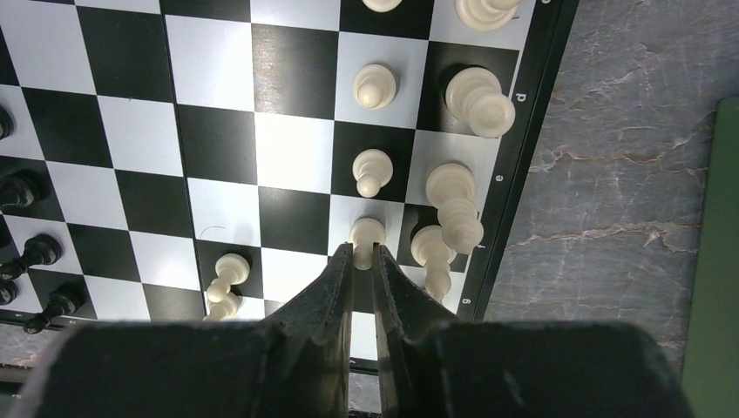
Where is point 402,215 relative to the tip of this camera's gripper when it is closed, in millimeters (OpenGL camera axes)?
(17, 15, -11)

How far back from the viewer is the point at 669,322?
19.4 cm

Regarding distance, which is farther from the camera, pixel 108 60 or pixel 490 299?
pixel 490 299

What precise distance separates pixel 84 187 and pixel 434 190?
15.6 centimetres

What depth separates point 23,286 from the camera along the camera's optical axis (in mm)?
200

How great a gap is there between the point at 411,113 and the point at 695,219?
0.459 ft

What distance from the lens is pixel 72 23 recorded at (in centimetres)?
13.7

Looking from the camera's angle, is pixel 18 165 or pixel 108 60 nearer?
pixel 108 60

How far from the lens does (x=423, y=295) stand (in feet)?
0.304

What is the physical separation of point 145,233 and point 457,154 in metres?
0.148

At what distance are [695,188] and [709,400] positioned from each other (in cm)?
11.1

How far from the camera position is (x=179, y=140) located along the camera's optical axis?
15.4 centimetres

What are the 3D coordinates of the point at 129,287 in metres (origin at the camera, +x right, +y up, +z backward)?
(-0.125, -0.041, -0.195)

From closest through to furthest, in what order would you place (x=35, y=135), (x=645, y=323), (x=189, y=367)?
(x=189, y=367) → (x=35, y=135) → (x=645, y=323)

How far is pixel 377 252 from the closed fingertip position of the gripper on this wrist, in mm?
18

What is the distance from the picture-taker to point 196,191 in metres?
0.164

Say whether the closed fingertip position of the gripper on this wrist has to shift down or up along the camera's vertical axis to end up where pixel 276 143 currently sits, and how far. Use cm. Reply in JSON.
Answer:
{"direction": "up", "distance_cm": 4.4}

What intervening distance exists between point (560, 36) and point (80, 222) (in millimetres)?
219

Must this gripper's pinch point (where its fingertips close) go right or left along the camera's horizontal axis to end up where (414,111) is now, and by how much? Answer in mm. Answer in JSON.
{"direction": "right", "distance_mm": 19}

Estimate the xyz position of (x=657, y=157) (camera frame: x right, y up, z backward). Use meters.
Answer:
(0.122, 0.022, -0.157)

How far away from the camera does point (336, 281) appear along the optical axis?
103 mm

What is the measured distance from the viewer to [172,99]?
0.481ft

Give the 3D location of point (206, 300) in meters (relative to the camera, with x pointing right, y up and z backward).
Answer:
(-0.084, -0.047, -0.193)

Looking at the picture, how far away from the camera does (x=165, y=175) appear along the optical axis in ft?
0.532

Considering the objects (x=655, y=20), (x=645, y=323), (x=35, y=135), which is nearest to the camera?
(x=655, y=20)

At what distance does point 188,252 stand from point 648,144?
0.691ft

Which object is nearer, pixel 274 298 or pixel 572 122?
pixel 572 122
